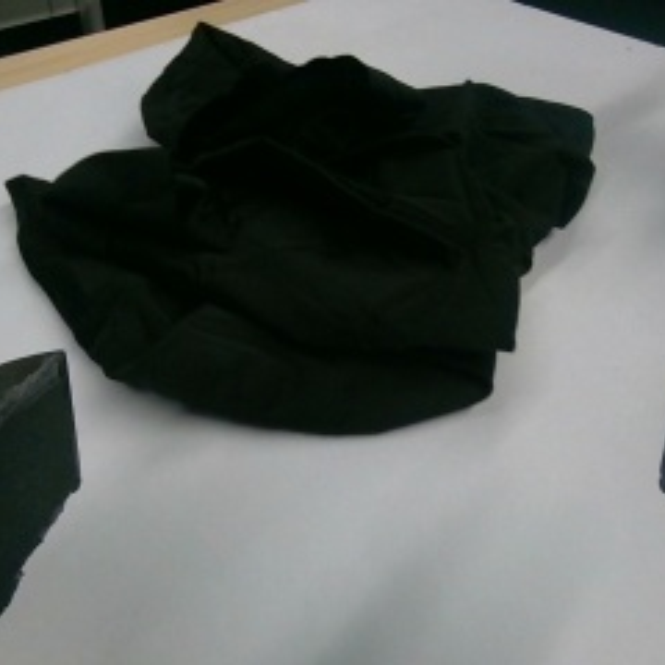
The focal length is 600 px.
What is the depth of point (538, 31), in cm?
50.0
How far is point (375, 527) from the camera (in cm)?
18.6
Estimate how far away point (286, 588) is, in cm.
17.1
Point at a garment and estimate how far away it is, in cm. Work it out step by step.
Location: (311, 236)
Endpoints: (249, 421), (326, 58)
Size in the image = √((326 - 249)² + (421 - 58)²) = 371 px
Real size ≈ 14.1 cm
Depth = focal length × real size / size in the image = 600 × 14.1 / 371 = 22.8 cm
